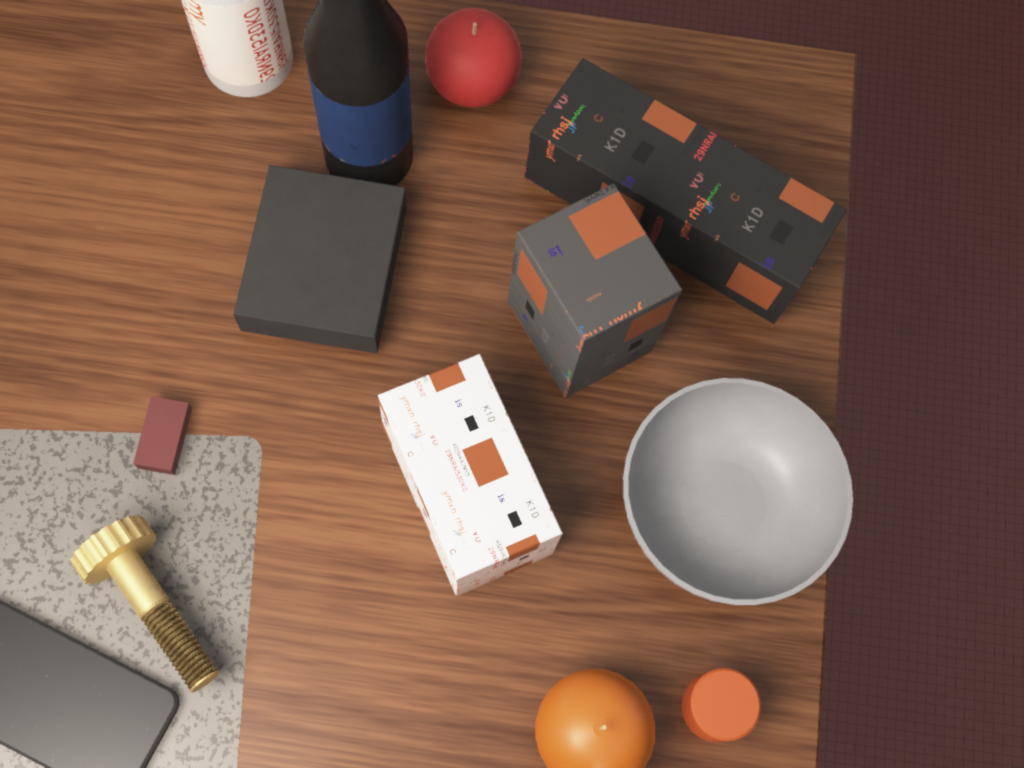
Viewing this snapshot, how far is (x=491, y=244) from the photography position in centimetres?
83.6

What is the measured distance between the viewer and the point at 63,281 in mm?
812

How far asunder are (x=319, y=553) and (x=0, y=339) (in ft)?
0.814

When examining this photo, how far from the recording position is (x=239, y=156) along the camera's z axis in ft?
2.773

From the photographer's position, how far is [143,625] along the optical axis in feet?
2.459

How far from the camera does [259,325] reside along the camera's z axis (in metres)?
0.791

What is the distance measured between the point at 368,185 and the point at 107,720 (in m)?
0.362

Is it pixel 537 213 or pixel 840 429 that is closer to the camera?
pixel 537 213

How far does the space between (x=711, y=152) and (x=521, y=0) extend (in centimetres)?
98.9

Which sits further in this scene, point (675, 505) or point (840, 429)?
point (840, 429)

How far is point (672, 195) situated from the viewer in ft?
2.563

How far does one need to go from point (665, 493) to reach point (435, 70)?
31.4 centimetres

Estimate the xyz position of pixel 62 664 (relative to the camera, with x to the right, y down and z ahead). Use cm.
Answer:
(-26.3, 16.4, 73.2)

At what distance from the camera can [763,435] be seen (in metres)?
0.792

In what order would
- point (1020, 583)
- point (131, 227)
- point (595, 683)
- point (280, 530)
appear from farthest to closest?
point (1020, 583)
point (131, 227)
point (280, 530)
point (595, 683)

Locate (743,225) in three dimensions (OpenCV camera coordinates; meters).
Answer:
(0.144, -0.098, 0.778)

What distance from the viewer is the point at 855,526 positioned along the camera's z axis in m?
1.506
